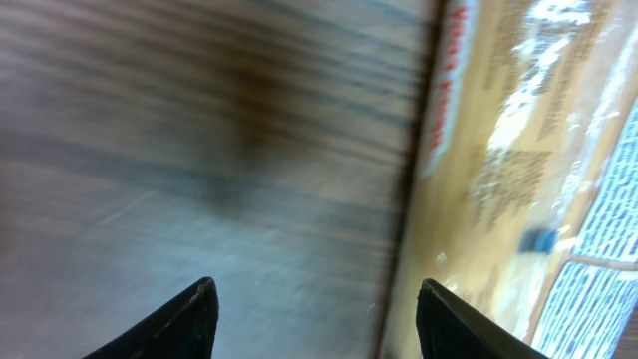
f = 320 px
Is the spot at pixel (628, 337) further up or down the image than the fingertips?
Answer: Down.
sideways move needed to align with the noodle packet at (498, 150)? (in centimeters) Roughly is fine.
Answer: Right by 7 centimeters.
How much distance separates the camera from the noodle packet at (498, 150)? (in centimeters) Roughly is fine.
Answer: 12 centimeters.
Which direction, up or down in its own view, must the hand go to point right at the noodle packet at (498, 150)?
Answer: Up.
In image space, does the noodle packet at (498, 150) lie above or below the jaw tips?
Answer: Above.
